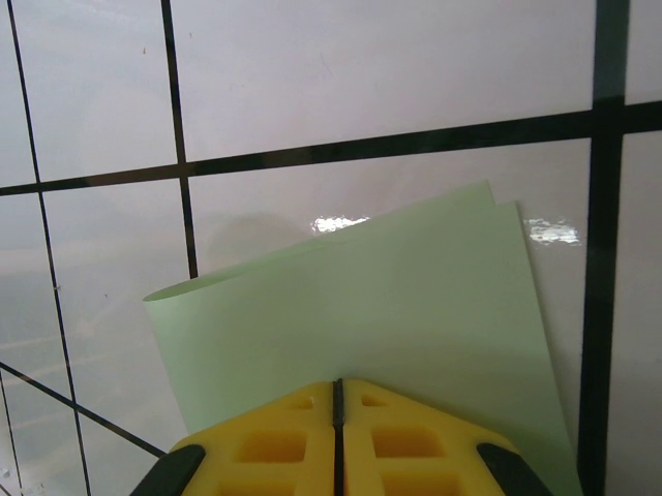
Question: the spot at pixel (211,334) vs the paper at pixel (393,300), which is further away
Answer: The spot at pixel (211,334).

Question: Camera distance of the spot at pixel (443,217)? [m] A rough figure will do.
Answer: I'd estimate 0.07 meters.

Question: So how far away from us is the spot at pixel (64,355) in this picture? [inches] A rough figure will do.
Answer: The spot at pixel (64,355) sits about 7 inches away.

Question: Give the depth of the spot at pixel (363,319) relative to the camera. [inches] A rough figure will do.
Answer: I'd say 3 inches.

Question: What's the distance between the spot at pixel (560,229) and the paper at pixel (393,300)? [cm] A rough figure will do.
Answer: It comes to 3 centimeters.

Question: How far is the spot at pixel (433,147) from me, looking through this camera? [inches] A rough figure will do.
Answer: Maybe 3 inches.

